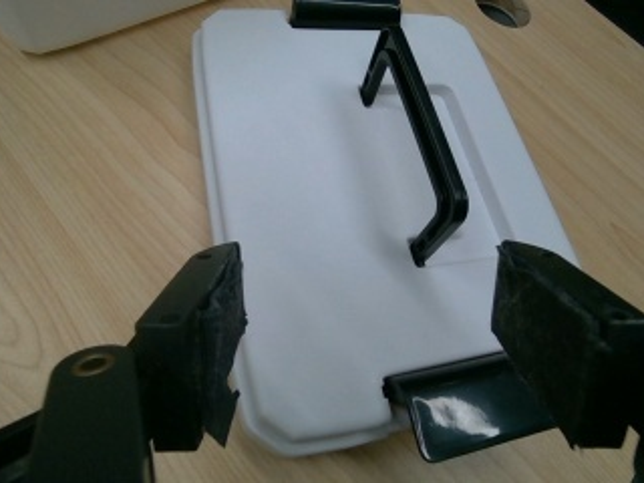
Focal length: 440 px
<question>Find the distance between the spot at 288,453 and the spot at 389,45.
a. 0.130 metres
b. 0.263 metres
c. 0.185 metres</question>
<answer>c</answer>
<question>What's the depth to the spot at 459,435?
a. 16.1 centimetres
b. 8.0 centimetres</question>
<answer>a</answer>
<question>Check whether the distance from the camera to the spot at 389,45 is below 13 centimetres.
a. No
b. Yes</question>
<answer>a</answer>
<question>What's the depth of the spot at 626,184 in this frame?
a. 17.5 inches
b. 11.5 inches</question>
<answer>b</answer>
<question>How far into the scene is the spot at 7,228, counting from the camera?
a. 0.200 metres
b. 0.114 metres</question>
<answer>a</answer>
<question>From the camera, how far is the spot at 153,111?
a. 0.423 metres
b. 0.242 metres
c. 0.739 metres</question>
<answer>b</answer>
